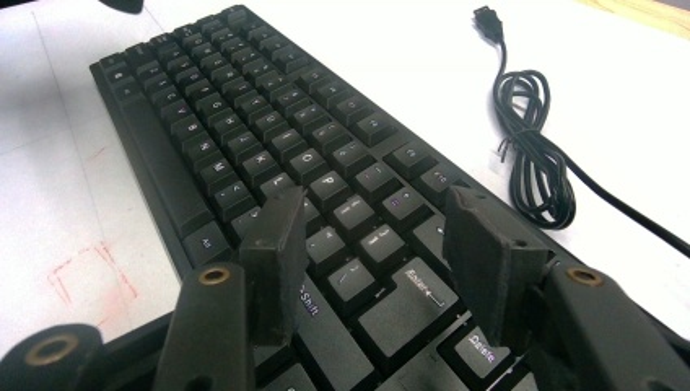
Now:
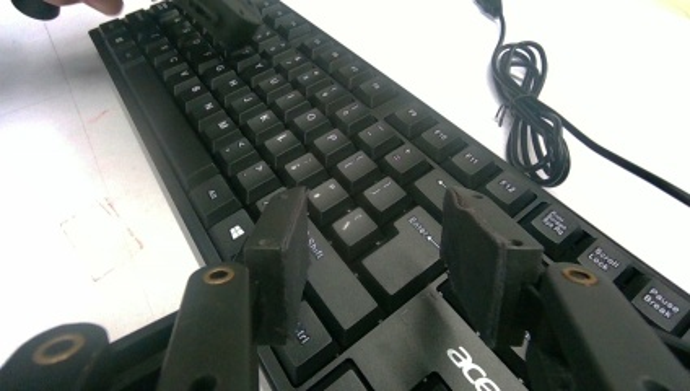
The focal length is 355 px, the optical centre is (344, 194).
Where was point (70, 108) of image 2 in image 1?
[69, 145]
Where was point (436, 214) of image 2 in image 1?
[436, 265]
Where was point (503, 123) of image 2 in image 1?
[506, 158]
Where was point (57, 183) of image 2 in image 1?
[53, 225]
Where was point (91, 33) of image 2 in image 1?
[92, 67]
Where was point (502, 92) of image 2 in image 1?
[504, 124]
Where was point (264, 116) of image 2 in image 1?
[260, 157]
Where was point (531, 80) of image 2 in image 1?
[533, 112]
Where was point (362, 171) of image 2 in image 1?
[359, 218]
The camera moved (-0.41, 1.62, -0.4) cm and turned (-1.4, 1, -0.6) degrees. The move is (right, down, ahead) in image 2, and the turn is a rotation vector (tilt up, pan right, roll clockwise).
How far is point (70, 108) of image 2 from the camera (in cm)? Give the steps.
Same point in image 1: (69, 145)
Lens distortion: small
Corrected for the turn = (69, 145) rotated by (1.4, -1, 0.6) degrees = (58, 132)
Parallax in y = 132 − 108 = 24 px
Pixels from centre = 132 − 194 = -62 px
Depth = (focal length × move down − pixels from centre × move ahead) / parallax = (355 × 1.62 − (-62) × (-0.4)) / 24 = (575.1 − 24.8) / 24 = 550.3 / 24 = 22.9 cm
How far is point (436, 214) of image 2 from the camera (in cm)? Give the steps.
Same point in image 1: (436, 265)
Lens distortion: small
Corrected for the turn = (436, 265) rotated by (1.4, -1, 0.6) degrees = (428, 257)
Parallax in y = 257 − 214 = 43 px
Pixels from centre = 257 − 194 = 63 px
Depth = (focal length × move down − pixels from centre × move ahead) / parallax = (355 × 1.62 − 63 × (-0.4)) / 43 = (575.1 − (-25.2)) / 43 = 600.3 / 43 = 14.0 cm
